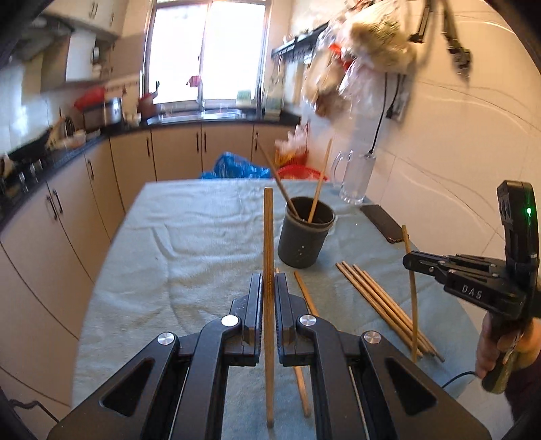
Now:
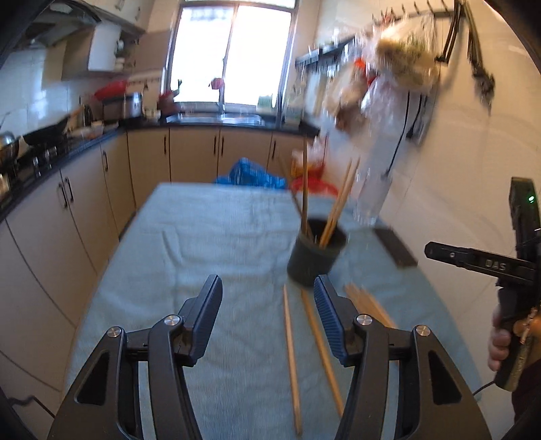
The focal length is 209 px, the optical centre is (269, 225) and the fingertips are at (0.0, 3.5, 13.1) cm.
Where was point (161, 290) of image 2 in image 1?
[155, 285]
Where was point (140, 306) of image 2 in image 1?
[136, 303]
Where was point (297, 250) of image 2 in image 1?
[285, 233]
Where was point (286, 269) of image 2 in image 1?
[277, 252]
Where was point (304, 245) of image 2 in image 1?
[291, 225]
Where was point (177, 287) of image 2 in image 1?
[170, 280]
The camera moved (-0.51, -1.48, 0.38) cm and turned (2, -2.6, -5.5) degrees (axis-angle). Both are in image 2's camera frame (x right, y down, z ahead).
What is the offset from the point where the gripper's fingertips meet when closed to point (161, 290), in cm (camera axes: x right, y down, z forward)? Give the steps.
In image 1: (155, 285)
Lens distortion: too large to triangulate
Depth ≈ 28.7 cm
Right of the camera ≈ -17.1 cm
Down from the camera ≈ 10.2 cm
From the fingertips = (right, down, depth) - fingertips = (-17.1, 10.2, 28.7) - (0.0, 3.5, 13.1) = (-17.1, 6.7, 15.6) cm
Between the fingers? no
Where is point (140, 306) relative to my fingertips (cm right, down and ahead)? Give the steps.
In image 1: (136, 303)
Lens distortion: too large to triangulate
Depth ≈ 25.1 cm
Right of the camera ≈ -19.2 cm
Down from the camera ≈ 12.1 cm
From the fingertips = (right, down, depth) - fingertips = (-19.2, 12.1, 25.1) - (0.0, 3.5, 13.1) = (-19.2, 8.6, 12.0) cm
Between the fingers? no
